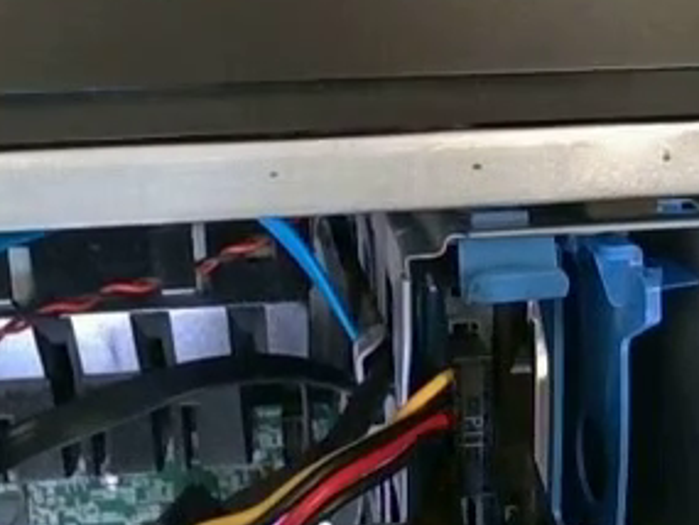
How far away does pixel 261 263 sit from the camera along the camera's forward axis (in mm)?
208

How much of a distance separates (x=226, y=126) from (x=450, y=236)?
0.043 m

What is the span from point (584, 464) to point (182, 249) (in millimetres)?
99

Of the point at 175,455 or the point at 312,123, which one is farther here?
the point at 175,455

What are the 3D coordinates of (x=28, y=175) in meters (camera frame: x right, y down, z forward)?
(-0.043, -0.012, 0.131)

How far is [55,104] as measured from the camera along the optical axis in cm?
12.8

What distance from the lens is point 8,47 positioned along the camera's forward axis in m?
0.125

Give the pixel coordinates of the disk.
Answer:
(477, 472)

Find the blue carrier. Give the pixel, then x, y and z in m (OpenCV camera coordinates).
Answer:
(607, 347), at (0.051, 0.017, 0.191)

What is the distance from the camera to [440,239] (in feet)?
0.511

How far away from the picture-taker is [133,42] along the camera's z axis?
12.6 cm

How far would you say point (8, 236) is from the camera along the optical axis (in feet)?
0.477

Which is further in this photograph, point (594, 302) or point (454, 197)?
point (594, 302)

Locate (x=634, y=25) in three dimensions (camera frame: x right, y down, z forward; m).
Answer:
(0.040, -0.033, 0.131)

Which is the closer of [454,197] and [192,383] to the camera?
[454,197]

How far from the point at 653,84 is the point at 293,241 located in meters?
0.084

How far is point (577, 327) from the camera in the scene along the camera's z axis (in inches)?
8.11

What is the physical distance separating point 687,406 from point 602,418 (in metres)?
0.028

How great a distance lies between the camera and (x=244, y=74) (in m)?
0.128
